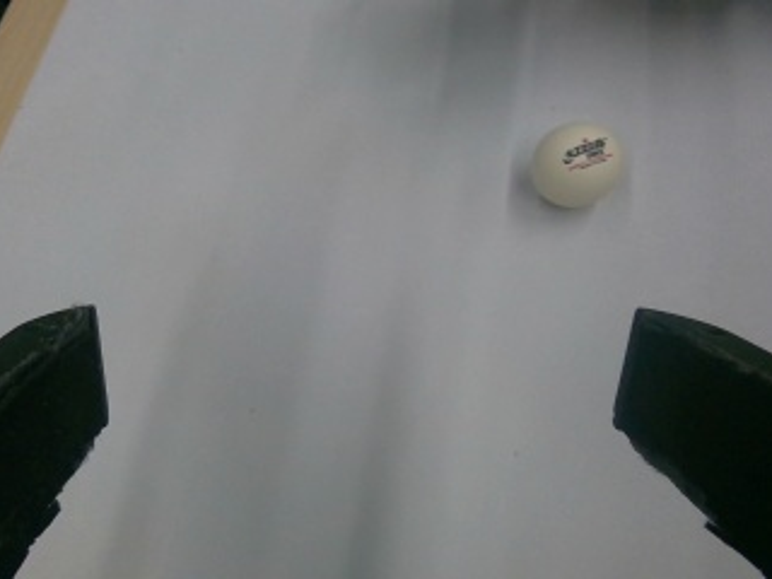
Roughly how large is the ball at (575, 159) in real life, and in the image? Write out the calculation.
True size ≈ 3.7 cm
Opposite edges: (575, 126), (575, 208)
Size in pixels = 208 − 126 = 82 px
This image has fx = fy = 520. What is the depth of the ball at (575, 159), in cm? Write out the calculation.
Depth = focal length × true size ÷ size in pixels = 520 × 3.7 ÷ 82 = 23.5 cm
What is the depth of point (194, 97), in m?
0.355
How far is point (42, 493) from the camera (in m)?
0.067
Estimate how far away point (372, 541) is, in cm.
22.9
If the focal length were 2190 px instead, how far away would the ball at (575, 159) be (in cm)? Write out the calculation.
Depth = focal length × true size ÷ size in pixels = 2190 × 3.7 ÷ 82 = 98.8 cm
